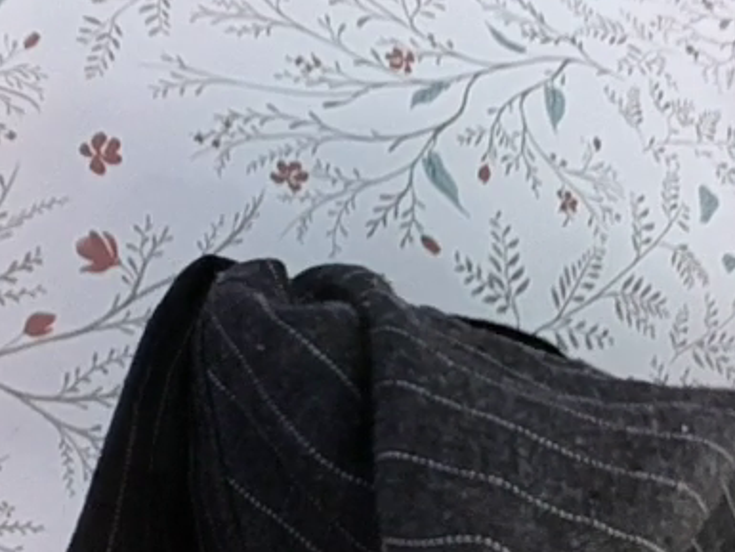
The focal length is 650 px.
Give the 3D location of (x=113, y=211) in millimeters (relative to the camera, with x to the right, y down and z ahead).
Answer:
(-92, -23, 222)

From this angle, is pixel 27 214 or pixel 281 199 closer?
pixel 27 214

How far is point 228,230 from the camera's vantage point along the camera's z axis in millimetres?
236

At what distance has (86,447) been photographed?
191 millimetres

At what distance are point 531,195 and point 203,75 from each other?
159 millimetres

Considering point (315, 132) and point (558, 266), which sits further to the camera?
point (558, 266)

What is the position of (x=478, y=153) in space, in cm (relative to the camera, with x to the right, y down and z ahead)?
(5.1, -5.7, 29.6)

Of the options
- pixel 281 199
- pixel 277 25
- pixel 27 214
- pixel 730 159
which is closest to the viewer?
pixel 27 214

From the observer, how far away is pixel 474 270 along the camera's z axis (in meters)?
0.271

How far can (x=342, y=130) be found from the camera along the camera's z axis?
272 millimetres

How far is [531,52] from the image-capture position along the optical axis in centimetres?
34.0

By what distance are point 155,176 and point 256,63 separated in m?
0.071

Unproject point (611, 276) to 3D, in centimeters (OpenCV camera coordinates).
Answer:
(11.8, 0.0, 29.9)

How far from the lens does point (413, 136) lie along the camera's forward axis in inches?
11.20

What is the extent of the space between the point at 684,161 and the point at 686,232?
5.4 cm

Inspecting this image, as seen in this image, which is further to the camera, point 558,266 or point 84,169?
point 558,266

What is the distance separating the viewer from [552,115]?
326 millimetres

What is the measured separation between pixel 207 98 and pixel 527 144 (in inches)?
6.12

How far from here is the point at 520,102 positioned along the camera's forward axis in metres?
0.320

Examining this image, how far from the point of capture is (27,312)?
19.8 centimetres

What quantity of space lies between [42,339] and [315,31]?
0.590 feet

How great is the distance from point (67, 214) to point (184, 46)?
0.090 metres

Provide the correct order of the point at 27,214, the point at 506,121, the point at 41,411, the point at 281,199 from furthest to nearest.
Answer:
1. the point at 506,121
2. the point at 281,199
3. the point at 27,214
4. the point at 41,411
